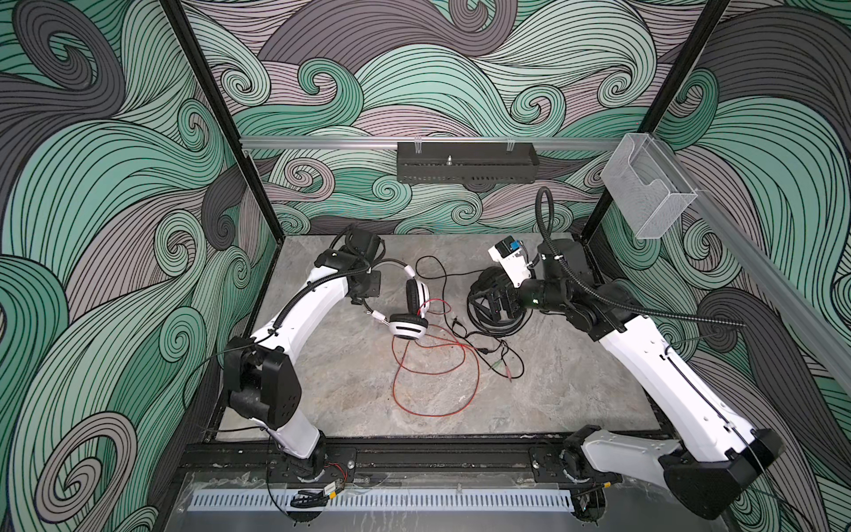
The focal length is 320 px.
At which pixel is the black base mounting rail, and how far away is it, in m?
(352, 460), 0.750 m
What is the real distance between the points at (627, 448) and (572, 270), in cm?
33.0
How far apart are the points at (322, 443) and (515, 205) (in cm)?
96.8
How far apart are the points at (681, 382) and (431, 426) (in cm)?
56.2
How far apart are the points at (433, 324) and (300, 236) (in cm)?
64.2
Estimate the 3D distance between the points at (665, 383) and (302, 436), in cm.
58.9
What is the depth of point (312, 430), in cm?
63.2
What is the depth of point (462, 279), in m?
1.133
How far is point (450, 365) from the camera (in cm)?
91.2
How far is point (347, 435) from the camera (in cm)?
80.1
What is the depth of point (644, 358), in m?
0.435
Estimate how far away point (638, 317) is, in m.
0.464
